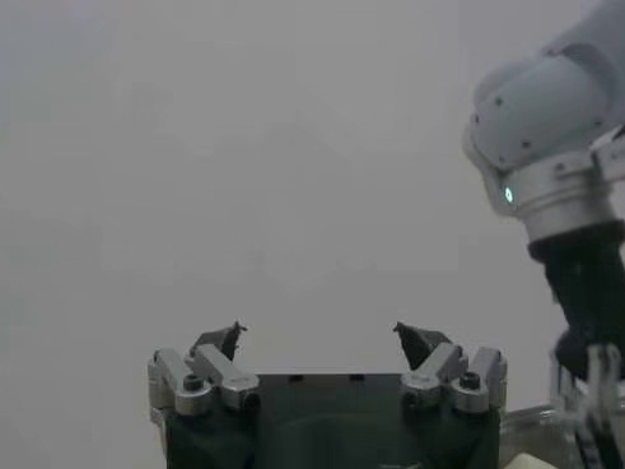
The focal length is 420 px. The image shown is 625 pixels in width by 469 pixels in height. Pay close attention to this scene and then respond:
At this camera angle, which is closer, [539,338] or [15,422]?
[15,422]

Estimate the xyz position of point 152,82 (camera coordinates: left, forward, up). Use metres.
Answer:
(0.267, 0.685, 0.253)

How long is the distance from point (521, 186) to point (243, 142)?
497 millimetres

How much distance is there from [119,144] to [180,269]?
0.228 metres

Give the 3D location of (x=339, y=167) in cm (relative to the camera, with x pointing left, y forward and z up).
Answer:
(-4.5, 72.5, 11.5)

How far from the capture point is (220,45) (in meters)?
0.702

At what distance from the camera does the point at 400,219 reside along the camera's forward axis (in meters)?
0.728

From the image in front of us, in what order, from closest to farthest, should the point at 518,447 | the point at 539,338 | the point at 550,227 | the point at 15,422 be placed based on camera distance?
the point at 550,227 < the point at 518,447 < the point at 15,422 < the point at 539,338

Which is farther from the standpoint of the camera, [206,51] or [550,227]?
[206,51]

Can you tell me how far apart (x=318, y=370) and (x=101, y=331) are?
13.74 inches

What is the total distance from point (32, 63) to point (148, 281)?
40.1 centimetres

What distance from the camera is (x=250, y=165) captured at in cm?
70.5

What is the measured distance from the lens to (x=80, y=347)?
0.636 meters

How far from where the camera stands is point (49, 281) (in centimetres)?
64.3

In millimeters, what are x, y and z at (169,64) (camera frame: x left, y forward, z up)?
(239, 690, 284)

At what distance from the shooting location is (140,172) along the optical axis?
67.7cm

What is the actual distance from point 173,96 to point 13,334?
454 mm

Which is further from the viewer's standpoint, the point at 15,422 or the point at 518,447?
the point at 15,422

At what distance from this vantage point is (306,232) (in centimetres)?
70.5

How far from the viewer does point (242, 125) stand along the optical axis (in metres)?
0.706

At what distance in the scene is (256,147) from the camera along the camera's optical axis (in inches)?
27.88

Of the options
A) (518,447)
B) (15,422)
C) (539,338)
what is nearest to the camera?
(518,447)

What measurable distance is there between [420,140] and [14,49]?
692mm
